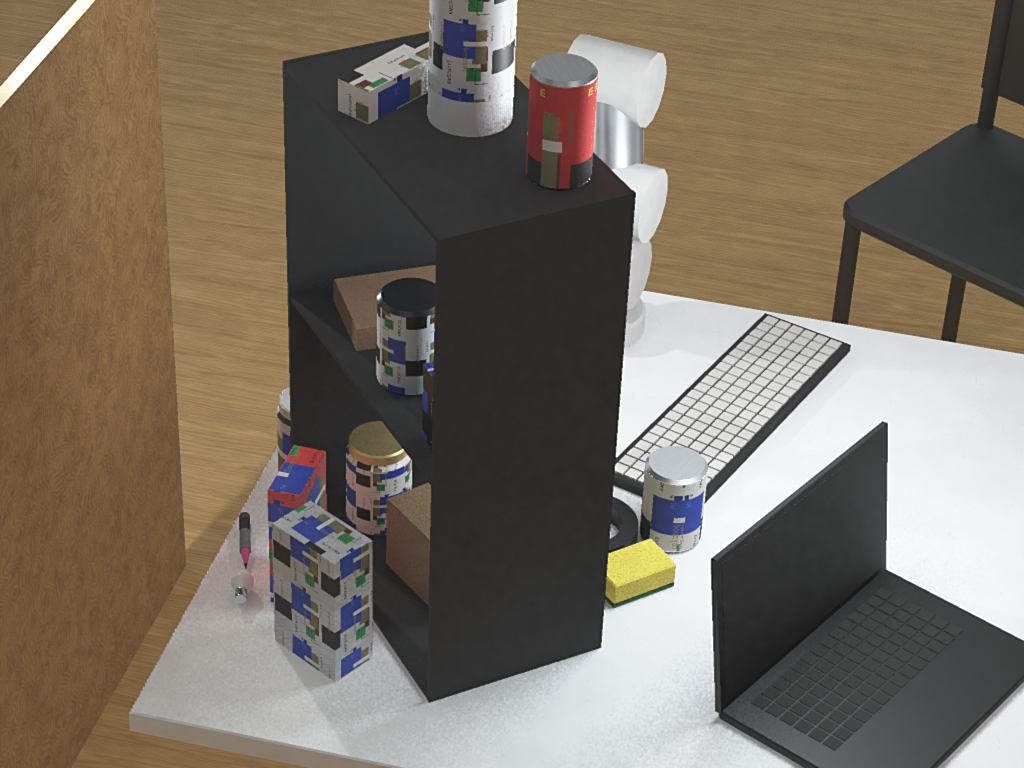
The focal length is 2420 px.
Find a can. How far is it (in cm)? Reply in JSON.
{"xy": [561, 121], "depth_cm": 234.5}
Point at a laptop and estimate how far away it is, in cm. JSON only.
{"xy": [847, 633], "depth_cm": 276.4}
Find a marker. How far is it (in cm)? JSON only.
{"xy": [244, 536], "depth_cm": 286.5}
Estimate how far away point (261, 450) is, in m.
4.126
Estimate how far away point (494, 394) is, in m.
2.457
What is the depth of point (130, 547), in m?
3.590
